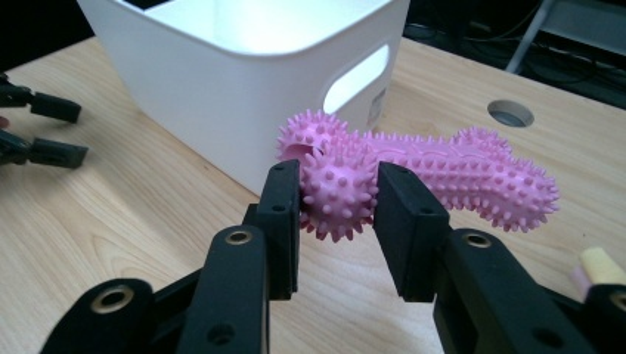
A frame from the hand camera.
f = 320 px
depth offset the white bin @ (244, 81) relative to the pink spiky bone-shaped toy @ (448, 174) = 50 millimeters
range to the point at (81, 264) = 248 millimeters
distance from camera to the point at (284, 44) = 383 millimeters
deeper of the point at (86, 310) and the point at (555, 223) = the point at (555, 223)
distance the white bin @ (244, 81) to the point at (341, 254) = 149 millimeters
